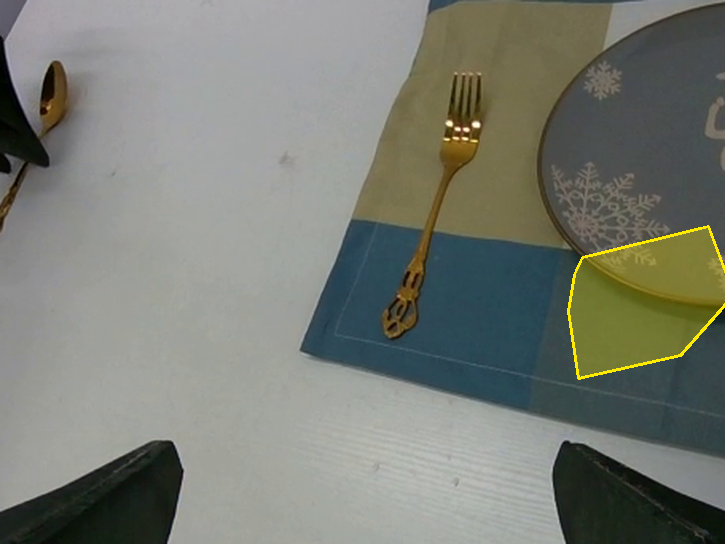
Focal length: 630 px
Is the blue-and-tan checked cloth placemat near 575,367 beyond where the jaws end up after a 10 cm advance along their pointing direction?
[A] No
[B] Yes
B
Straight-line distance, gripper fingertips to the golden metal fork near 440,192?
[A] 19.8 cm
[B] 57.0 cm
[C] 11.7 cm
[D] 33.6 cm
D
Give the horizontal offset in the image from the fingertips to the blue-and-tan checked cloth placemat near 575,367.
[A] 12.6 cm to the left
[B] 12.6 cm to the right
B
